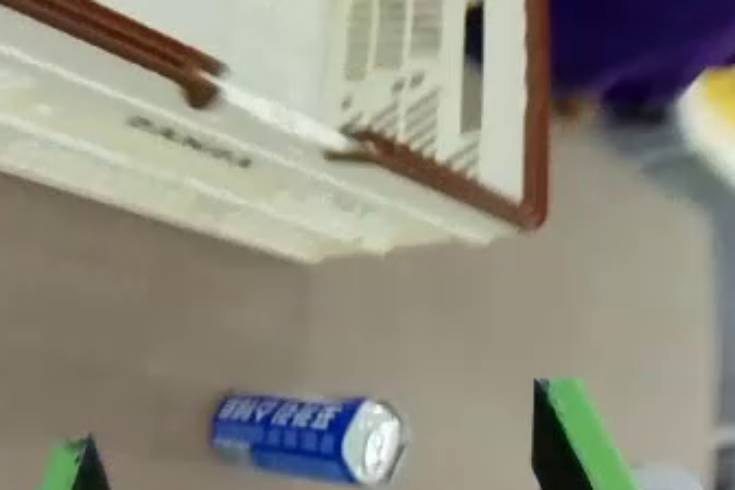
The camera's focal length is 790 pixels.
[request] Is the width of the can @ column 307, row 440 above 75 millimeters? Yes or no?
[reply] No
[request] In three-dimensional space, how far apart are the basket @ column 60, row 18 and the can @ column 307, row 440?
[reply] 276 millimeters
